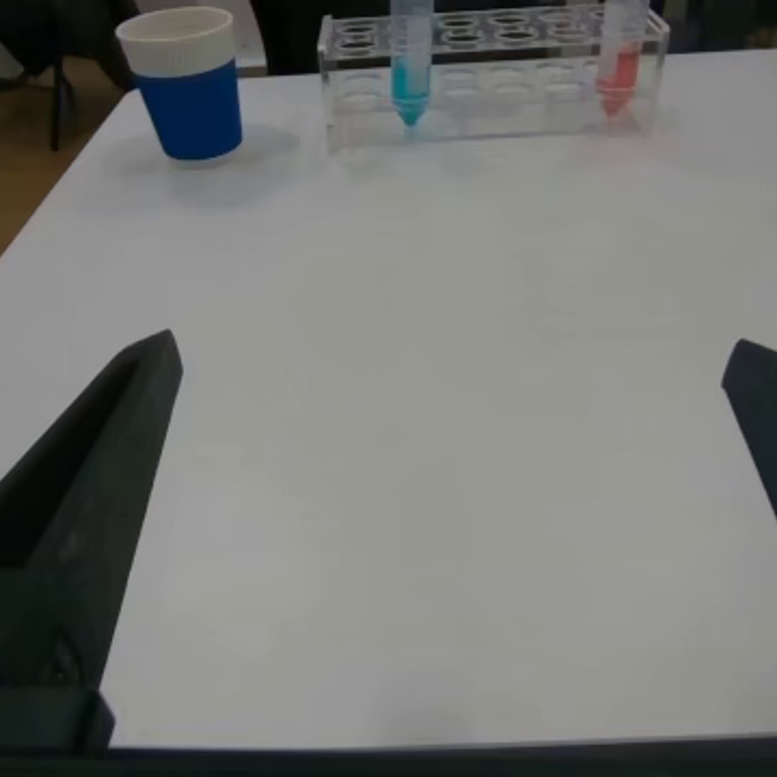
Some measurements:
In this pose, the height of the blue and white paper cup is 91 mm.
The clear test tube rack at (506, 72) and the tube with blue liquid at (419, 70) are 114 mm apart.
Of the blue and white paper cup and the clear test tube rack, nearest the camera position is the blue and white paper cup.
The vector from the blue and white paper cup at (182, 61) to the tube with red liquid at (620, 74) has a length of 296 mm.
